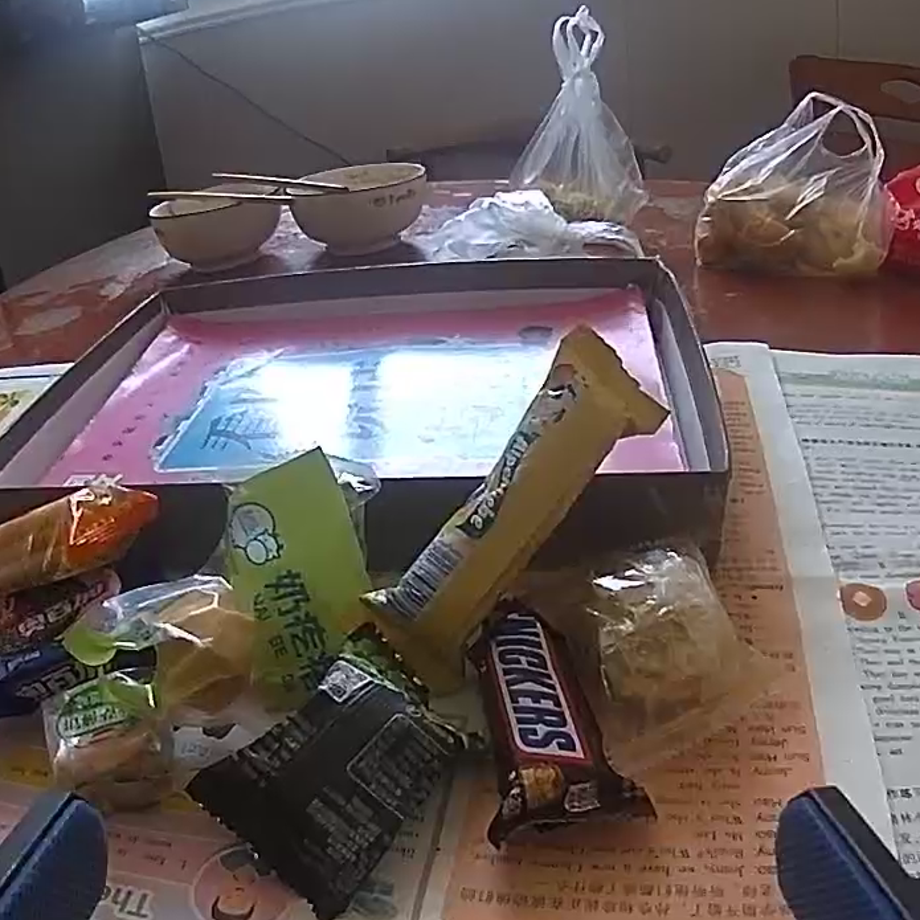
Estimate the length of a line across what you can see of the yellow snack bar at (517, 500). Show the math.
True size: about 10.9 cm
Edge pixels: (398, 653), (623, 367)
Size in the image = sqrt((623 - 398)^2 + (653 - 367)^2) = 364 px
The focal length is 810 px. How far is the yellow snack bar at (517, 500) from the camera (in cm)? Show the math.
Distance from the camera = focal length * true size / size in the image = 810 * 10.9 / 364 = 24.3 cm
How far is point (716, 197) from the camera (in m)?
0.505
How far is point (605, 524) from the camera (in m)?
0.264
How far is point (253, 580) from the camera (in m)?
0.233
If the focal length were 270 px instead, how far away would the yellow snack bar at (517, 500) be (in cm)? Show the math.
Distance from the camera = focal length * true size / size in the image = 270 * 10.9 / 364 = 8.1 cm
